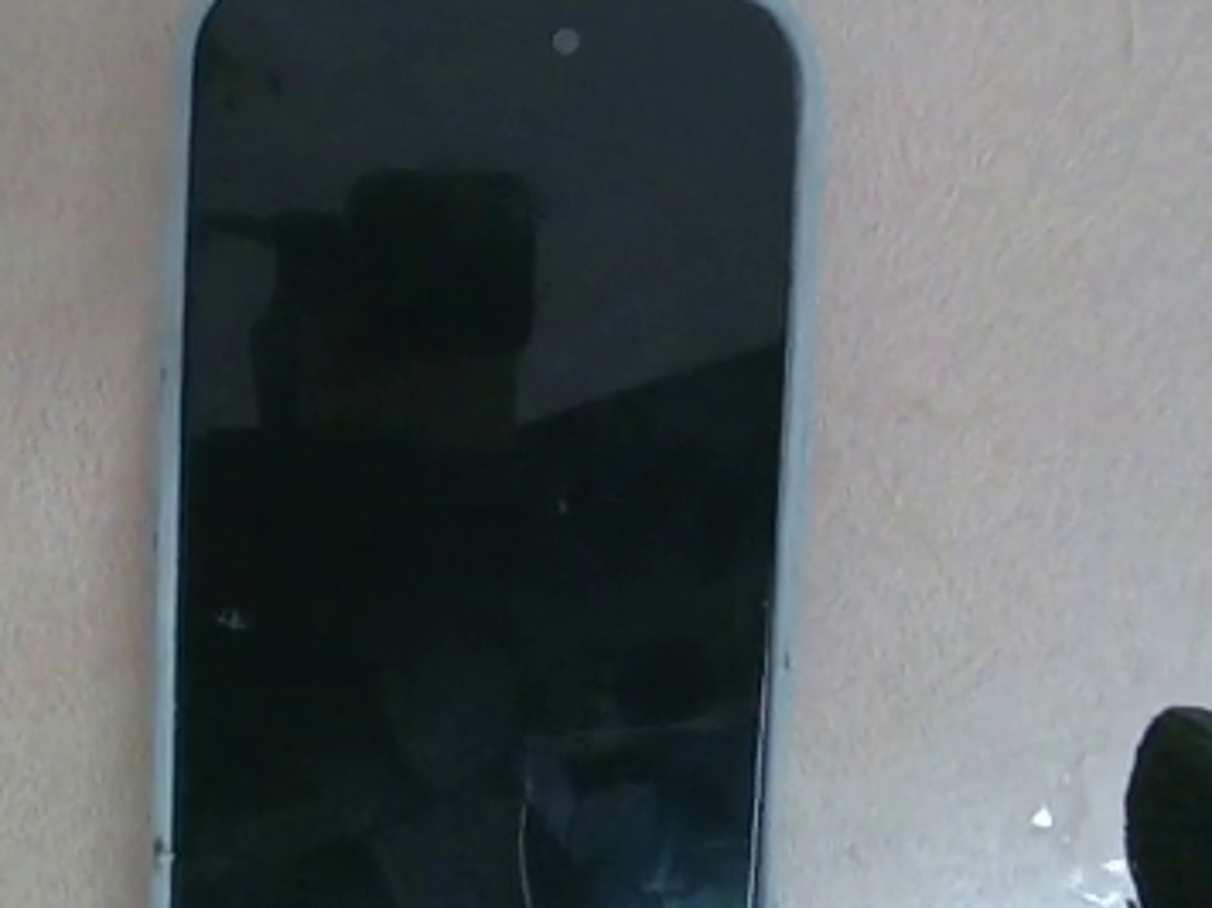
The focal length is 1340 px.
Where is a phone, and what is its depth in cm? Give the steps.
Location: (486, 264)
Edge pixels: (160, 550), (782, 568)
Span in the image = √((782 - 160)² + (568 - 550)²) = 622 px
True span ≈ 7.4 cm
Depth = focal length × true span / span in the image = 1340 × 7.4 / 622 = 15.9 cm
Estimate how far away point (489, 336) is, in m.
0.156
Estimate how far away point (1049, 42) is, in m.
0.167
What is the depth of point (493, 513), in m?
0.157
